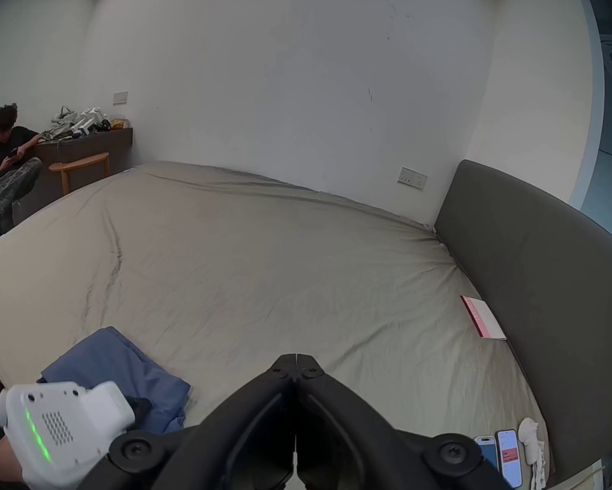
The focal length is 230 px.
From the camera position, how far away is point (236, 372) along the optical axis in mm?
355

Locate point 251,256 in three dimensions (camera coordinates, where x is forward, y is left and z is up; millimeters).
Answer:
(671, 161, -32)

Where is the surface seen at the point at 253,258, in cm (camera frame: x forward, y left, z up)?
(66.4, 15.3, -3.8)

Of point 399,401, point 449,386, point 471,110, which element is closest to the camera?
point 399,401

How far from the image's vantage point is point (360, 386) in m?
0.384

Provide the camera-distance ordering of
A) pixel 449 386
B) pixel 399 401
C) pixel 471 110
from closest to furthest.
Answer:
1. pixel 399 401
2. pixel 449 386
3. pixel 471 110

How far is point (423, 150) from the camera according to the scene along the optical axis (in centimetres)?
120.0

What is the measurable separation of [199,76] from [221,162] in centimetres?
61.1

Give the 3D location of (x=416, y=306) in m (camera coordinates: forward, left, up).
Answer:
(0.643, -0.345, -0.185)

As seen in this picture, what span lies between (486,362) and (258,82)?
1.654m

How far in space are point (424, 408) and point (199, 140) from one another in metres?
1.701

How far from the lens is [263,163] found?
1368 millimetres

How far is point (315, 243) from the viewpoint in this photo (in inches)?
32.31

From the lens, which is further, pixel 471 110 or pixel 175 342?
pixel 471 110

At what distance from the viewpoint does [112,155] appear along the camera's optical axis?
3.926 feet

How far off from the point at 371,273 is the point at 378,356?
33.0 centimetres

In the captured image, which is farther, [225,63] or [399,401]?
[225,63]

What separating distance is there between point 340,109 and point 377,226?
69.9 centimetres

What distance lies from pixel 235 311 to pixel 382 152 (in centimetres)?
120.1

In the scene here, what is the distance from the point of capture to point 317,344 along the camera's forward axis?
454 mm

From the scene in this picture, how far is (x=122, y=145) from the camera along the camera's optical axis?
126.0cm

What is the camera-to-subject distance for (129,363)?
278 mm

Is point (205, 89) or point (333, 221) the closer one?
point (333, 221)
